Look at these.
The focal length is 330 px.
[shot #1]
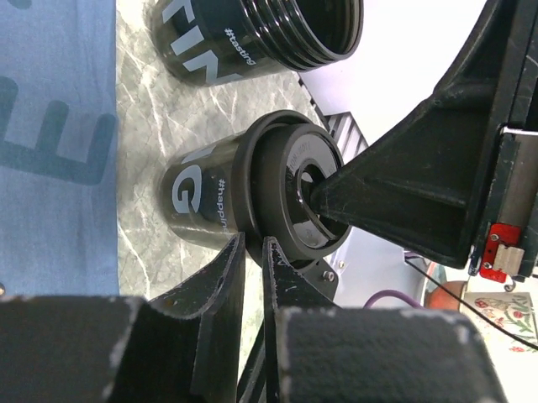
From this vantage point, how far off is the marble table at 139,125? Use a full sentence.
In this image, the depth of the marble table at 139,125 is roughly 8.4 in.
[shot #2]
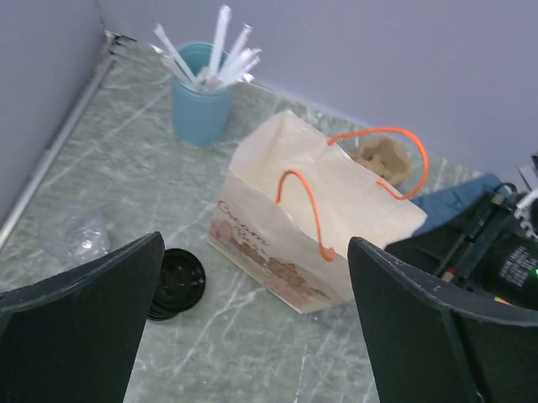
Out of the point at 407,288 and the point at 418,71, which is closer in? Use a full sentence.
Of the point at 407,288 and the point at 418,71, the shallower in depth is the point at 407,288.
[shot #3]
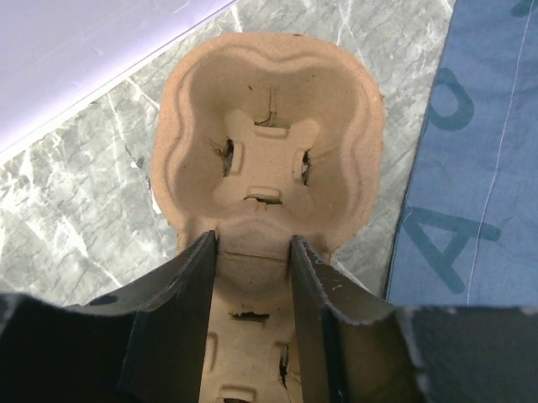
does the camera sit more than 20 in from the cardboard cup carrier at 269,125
no
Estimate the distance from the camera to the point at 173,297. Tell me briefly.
The depth of the point at 173,297 is 3.1 in.
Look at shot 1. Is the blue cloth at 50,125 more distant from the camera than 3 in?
yes
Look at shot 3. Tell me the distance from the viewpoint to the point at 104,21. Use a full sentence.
Along the camera's viewing axis, the point at 104,21 is 7.8 in out.
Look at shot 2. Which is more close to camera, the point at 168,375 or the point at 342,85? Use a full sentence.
From the camera's viewpoint, the closer of the point at 168,375 and the point at 342,85 is the point at 168,375.
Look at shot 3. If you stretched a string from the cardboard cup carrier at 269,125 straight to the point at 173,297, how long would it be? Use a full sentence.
From the cardboard cup carrier at 269,125 to the point at 173,297 it is 5.5 in.
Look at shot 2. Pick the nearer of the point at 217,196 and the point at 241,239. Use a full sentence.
Looking at the point at 217,196 and the point at 241,239, what sits nearer the lens is the point at 241,239.
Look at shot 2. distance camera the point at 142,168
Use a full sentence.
The distance between the lens and the point at 142,168 is 23.7 in.
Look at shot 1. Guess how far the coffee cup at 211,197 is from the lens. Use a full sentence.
Seen from the camera, the coffee cup at 211,197 lies at a depth of 6.7 in.
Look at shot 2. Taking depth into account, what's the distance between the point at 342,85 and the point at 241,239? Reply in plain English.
Straight-line distance, the point at 342,85 to the point at 241,239: 16.9 in.
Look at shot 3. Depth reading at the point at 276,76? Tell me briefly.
The point at 276,76 is at a depth of 6.5 in.
